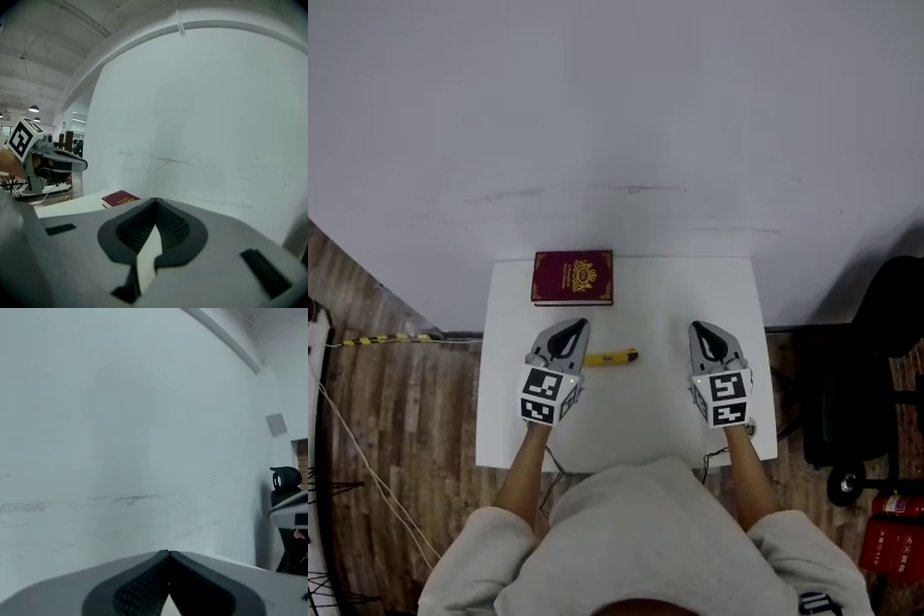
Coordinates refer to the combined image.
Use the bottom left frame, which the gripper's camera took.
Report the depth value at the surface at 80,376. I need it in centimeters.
39.0 centimeters
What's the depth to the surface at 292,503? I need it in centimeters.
18.7 centimeters
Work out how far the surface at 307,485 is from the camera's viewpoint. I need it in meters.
1.046 meters
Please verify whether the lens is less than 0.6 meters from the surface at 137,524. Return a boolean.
True
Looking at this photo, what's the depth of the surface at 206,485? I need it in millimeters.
588 millimeters
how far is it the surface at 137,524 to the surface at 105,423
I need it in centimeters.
29.7 centimeters
